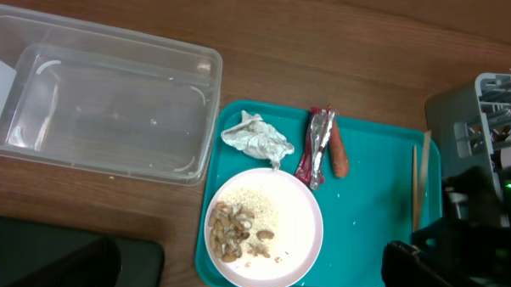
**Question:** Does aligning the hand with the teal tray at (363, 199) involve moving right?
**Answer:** Yes.

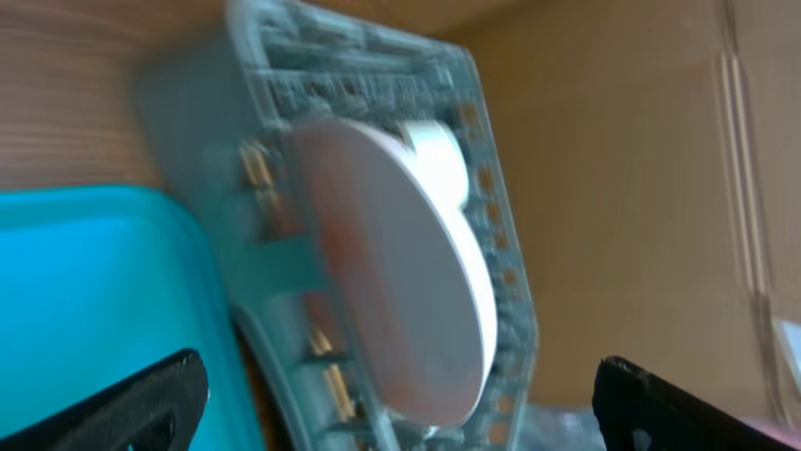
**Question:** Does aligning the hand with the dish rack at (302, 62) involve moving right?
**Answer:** No.

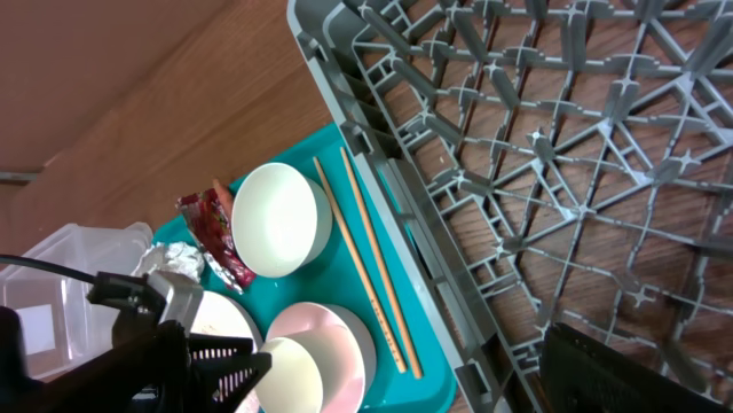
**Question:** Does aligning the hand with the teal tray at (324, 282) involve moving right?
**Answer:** No.

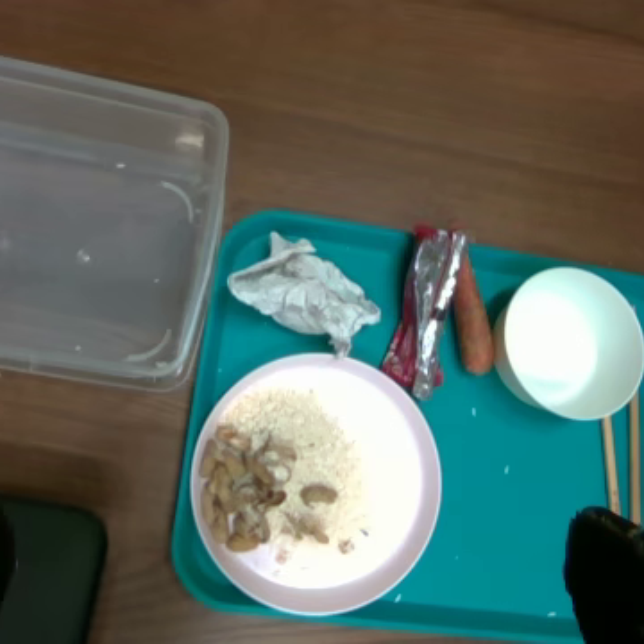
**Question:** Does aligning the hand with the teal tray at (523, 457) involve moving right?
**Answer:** Yes.

